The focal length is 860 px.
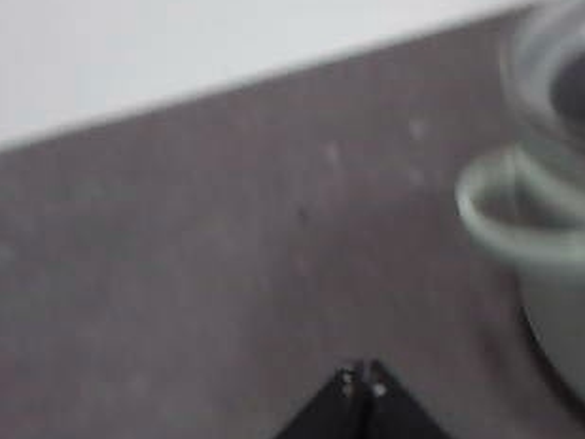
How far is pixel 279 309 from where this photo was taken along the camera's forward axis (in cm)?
46.7

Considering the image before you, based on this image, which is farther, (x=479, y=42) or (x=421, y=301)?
(x=479, y=42)

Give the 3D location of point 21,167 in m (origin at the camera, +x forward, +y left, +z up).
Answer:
(0.750, 0.228, 0.044)

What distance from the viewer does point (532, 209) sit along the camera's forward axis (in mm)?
284

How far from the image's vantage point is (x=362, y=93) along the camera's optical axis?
68.6 cm

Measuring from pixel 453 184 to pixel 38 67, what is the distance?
41.3cm

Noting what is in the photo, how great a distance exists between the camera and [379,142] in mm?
602

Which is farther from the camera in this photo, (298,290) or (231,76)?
(231,76)

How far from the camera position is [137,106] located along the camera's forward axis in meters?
0.791

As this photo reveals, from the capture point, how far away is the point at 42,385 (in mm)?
469

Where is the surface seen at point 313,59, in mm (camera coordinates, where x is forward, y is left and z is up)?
(785, -19, 146)

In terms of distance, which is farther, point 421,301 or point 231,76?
point 231,76

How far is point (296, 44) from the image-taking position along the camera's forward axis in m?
0.787

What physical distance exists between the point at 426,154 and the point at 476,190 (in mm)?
287

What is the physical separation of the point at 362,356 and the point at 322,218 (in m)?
0.140

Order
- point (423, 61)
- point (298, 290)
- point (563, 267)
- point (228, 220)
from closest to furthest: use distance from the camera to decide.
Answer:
1. point (563, 267)
2. point (298, 290)
3. point (228, 220)
4. point (423, 61)

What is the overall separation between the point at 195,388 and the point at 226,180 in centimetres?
22.0

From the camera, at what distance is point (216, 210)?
0.584m

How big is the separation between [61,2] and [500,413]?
21.44 inches

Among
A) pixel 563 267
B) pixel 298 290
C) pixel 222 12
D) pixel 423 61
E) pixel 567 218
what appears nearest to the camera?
pixel 563 267

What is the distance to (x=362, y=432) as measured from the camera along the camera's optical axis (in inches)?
4.33

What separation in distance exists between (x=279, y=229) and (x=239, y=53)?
292 mm

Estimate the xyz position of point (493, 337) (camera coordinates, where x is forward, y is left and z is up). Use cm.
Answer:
(39.8, -9.4, -5.6)
